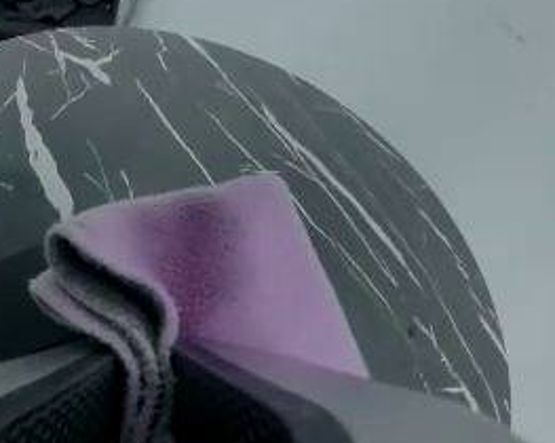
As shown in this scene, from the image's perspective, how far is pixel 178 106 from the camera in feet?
1.147

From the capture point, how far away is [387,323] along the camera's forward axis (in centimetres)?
33.6

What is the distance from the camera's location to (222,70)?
46.0cm

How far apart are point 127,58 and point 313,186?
0.293 metres

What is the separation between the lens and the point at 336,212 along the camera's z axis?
0.392 m

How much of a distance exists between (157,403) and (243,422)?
0.120 feet

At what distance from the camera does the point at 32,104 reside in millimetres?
232

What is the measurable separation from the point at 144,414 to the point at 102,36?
0.467 m

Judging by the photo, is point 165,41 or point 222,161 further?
point 165,41

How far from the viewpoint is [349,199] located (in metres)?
0.423

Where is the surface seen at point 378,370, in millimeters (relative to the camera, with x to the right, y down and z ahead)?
(97, 132, 298)

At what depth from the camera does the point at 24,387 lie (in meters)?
0.055

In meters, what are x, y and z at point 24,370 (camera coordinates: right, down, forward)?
(-0.060, 0.041, 0.061)

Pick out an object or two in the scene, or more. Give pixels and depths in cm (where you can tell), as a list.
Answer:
- cloth (201, 262)
- table (93, 112): 27.1 cm

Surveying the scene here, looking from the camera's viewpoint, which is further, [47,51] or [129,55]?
[129,55]

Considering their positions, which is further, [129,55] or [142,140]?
[129,55]

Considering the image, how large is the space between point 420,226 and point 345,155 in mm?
152

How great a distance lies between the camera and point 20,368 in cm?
6.0
